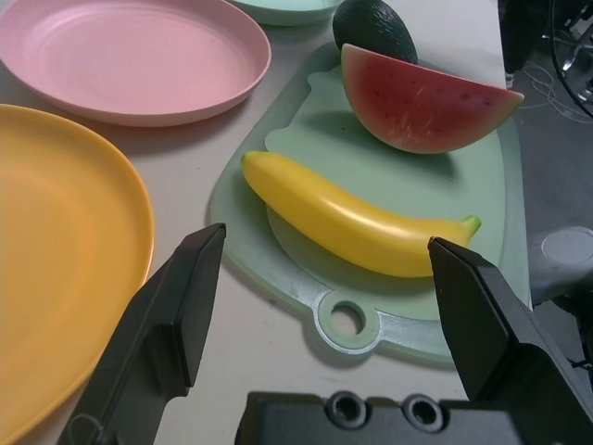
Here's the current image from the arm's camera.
Operator: Say whether the spot at (191,366) sits closer to the lens than the spot at (389,342) does.
Robot: yes
Operator: Of the two, the banana at (353,218) and the spot at (75,376), which one is farther back? Answer 'can't see it' if you can't see it.
Robot: banana at (353,218)
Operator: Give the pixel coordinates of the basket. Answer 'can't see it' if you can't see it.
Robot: can't see it
Operator: How far off is the spot at (516,190) from whoever took this picture? Report lengths in inches. Roughly is fine.
Robot: 12
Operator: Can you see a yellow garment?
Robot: no
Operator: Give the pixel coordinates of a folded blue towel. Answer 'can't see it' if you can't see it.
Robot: can't see it
